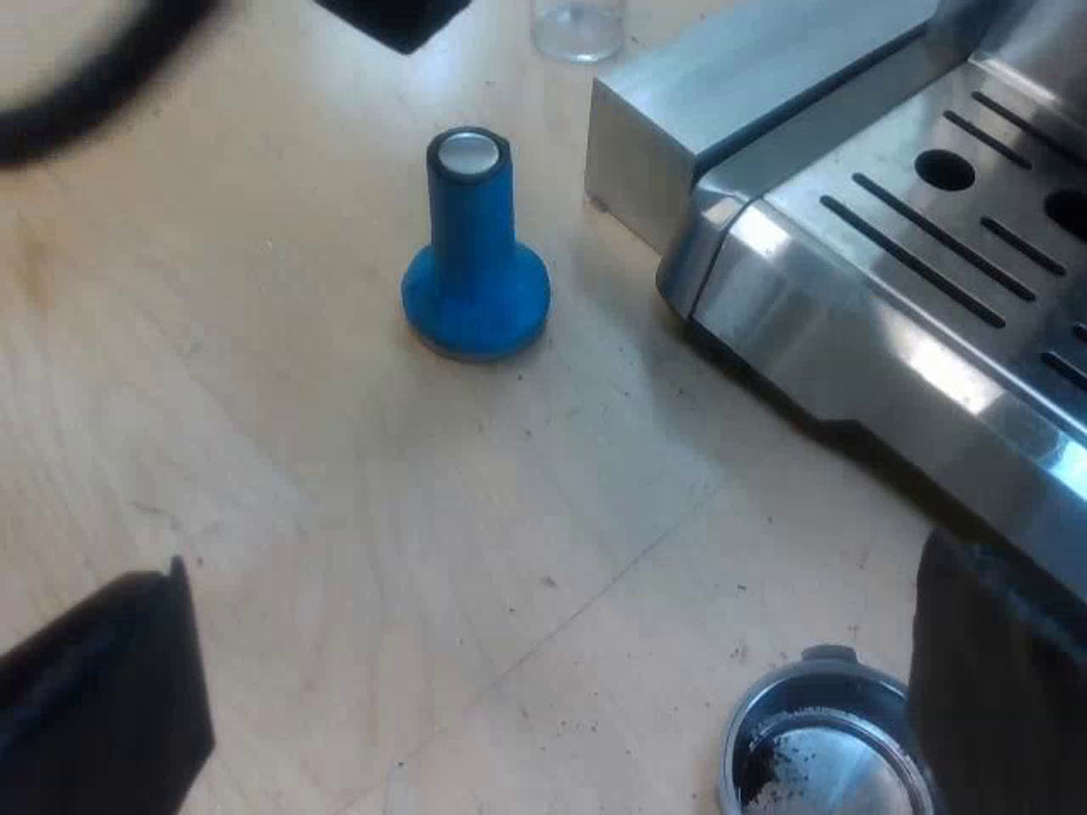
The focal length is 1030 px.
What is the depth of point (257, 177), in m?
0.399
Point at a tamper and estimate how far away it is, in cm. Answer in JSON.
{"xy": [476, 255], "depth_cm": 32.5}
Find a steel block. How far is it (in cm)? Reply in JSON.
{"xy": [715, 102], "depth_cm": 35.4}
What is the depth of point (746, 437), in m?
0.338
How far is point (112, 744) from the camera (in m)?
0.086
